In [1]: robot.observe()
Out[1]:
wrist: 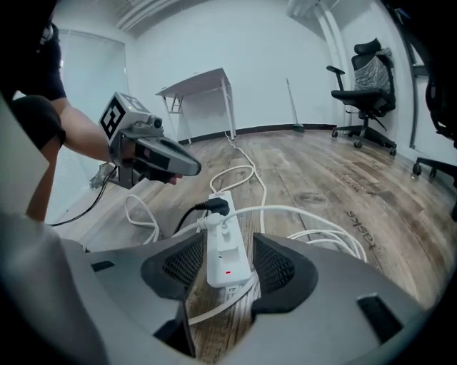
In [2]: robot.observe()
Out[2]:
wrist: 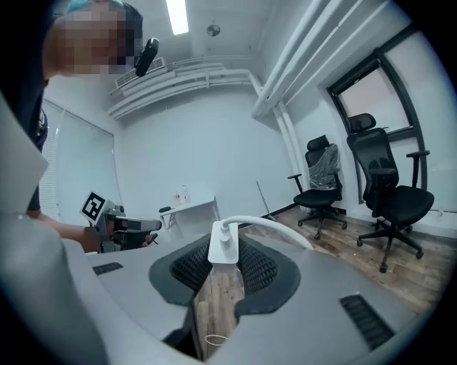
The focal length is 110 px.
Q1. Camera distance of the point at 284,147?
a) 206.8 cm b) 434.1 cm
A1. a

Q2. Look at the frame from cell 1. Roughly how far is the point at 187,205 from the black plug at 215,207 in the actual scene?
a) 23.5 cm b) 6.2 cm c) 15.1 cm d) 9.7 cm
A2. c

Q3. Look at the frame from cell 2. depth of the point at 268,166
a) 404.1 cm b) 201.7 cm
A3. b

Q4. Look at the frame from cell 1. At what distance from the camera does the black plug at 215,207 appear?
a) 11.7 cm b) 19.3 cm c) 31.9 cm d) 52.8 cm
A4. b

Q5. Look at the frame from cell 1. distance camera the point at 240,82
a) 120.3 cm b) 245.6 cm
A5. a

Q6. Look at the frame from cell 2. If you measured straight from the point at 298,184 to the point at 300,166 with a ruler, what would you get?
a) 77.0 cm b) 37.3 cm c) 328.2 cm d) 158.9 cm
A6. b

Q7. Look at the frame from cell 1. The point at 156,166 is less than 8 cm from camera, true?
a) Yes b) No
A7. b

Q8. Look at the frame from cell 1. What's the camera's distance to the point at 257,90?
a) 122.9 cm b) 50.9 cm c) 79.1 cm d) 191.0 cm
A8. a

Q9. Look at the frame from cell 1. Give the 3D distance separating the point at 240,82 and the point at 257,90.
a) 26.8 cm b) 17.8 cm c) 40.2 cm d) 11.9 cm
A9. a

